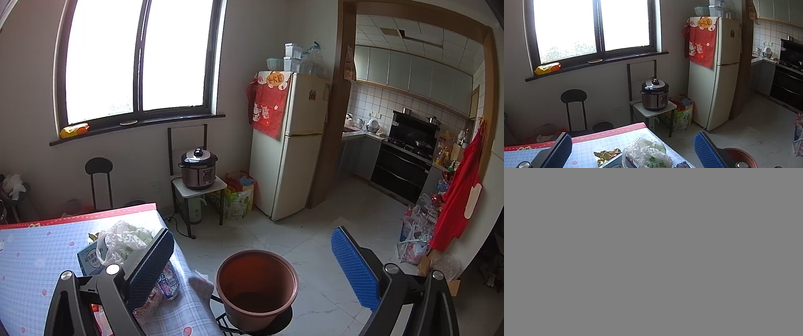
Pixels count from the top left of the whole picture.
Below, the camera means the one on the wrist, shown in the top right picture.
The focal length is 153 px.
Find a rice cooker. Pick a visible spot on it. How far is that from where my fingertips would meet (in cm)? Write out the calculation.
Where the fingertips would meet: pixel (633, 131), depth ≈ 13.1 cm
Rice cooker: pixel (654, 94), depth ≈ 142.3 cm
Ahead = object depth − fingertip depth = 142.3 − 13.1 = 129.2 cm
Right of the fingertips ≈ 19.7 cm
Down from the fingertips ≈ -1.4 cm
Distance = √(ahead² + right² + down²) = √(129.2² + 19.7² + (-1.4)²) = 130.7 cm
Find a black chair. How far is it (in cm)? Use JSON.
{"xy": [574, 96], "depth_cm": 126.8}
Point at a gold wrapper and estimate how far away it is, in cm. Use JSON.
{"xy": [606, 153], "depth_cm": 61.3}
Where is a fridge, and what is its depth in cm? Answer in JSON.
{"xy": [713, 71], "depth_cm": 148.0}
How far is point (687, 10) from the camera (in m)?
1.71
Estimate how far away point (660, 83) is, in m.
1.49
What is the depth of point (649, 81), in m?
1.55
